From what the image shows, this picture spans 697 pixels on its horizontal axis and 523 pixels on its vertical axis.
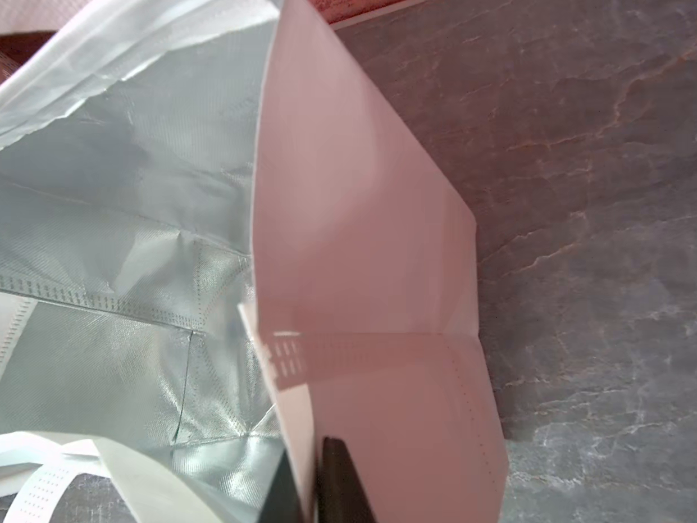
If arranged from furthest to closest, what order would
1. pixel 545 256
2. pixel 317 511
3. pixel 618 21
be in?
1. pixel 618 21
2. pixel 545 256
3. pixel 317 511

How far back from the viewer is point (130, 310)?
264 mm

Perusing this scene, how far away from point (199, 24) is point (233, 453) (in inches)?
13.45

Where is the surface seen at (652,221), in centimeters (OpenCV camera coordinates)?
(22.1, -2.8, 30.2)

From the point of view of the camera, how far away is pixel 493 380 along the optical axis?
1.020ft

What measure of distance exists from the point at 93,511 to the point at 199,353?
242mm

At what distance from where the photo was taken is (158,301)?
28.8 cm

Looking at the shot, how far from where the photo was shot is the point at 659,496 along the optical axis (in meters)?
0.265

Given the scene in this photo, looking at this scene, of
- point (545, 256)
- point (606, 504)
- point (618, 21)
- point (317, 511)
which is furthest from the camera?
point (618, 21)

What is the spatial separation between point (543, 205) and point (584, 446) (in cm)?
16.9

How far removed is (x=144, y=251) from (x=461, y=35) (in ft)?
1.192

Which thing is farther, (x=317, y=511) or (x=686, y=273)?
(x=686, y=273)

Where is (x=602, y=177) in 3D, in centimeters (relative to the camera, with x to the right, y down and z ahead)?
(19.9, -6.2, 32.0)

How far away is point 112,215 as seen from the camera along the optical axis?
0.226 m

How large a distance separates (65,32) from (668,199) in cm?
37.2

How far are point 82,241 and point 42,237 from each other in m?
0.023

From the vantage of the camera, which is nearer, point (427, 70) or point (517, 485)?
point (517, 485)

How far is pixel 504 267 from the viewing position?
0.328 m

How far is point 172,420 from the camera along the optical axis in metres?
0.344

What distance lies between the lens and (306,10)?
0.088 meters

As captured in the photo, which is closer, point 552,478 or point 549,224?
point 552,478

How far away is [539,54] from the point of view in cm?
36.2

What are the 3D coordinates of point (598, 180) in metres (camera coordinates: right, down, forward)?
(0.196, -0.061, 0.320)
